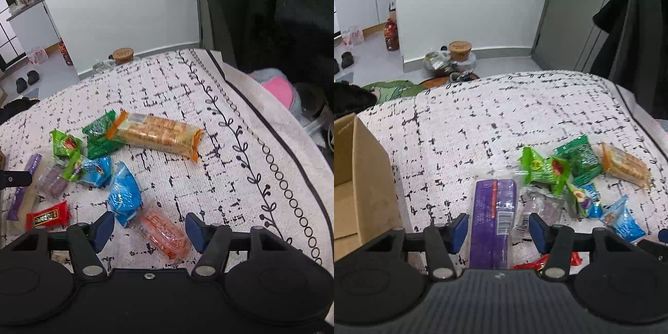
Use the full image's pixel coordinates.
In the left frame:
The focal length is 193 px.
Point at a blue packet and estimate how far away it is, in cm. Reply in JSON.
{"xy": [124, 193], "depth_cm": 18.3}
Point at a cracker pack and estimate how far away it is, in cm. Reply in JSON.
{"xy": [159, 135], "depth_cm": 20.3}
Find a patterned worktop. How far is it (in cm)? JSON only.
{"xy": [221, 167], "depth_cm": 19.6}
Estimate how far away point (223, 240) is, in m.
0.076
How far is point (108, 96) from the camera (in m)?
0.299
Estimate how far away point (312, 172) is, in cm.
15.2
